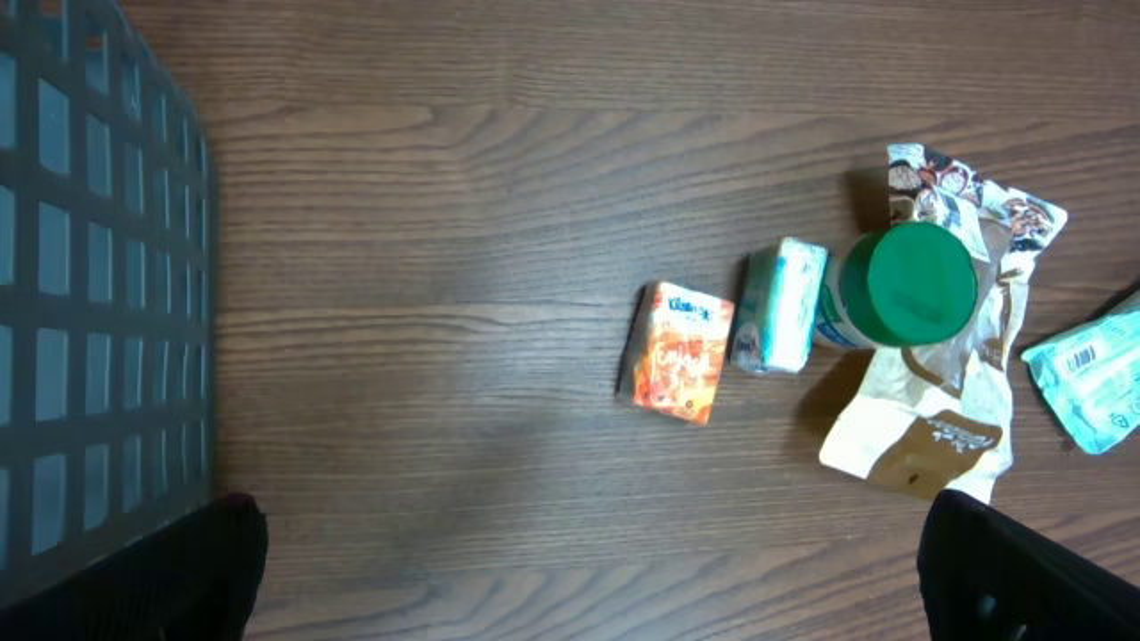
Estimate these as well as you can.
<question>If this image were shown on a transparent display and viewed from its front, is the pale green packet @ column 1087, row 362 to the right or left of the round green lid?
A) left
B) right</question>
<answer>B) right</answer>
<question>If the pale green packet @ column 1087, row 362 and the round green lid swapped places, would the pale green packet @ column 1087, row 362 end up farther left in the picture?
A) no
B) yes</question>
<answer>B) yes</answer>
